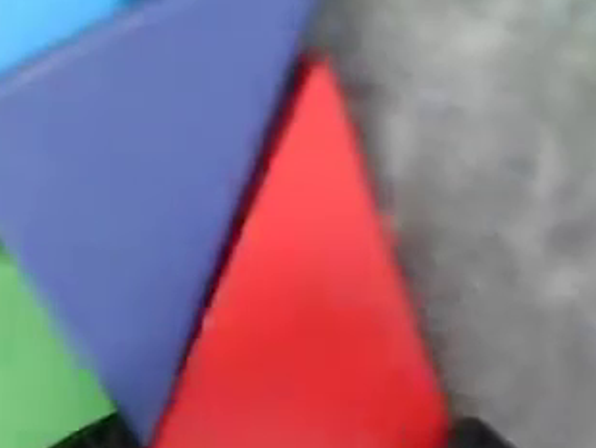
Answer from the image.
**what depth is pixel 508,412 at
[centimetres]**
11.7 cm

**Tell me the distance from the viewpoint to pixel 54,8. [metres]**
0.089 m

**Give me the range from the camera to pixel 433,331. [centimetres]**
11.3 cm

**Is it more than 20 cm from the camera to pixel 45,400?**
no

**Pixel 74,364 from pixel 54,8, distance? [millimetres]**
43 mm

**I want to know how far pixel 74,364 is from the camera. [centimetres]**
10.6 cm

